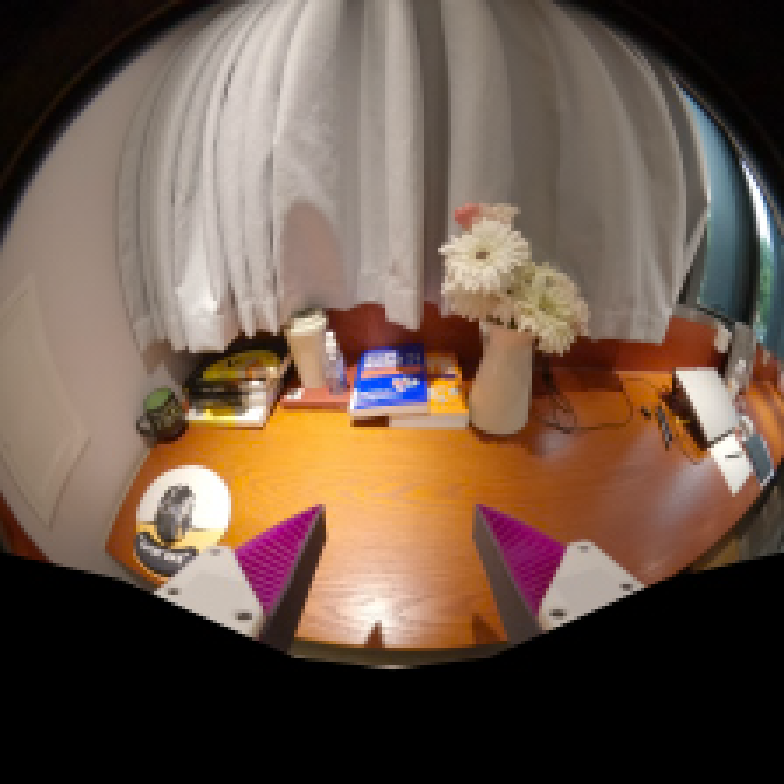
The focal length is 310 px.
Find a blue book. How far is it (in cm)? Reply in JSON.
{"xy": [390, 383], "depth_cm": 60.7}
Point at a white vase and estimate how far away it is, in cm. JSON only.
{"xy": [498, 400], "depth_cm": 52.0}
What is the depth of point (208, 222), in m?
0.365
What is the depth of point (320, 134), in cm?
34.6
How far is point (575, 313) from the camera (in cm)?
36.5
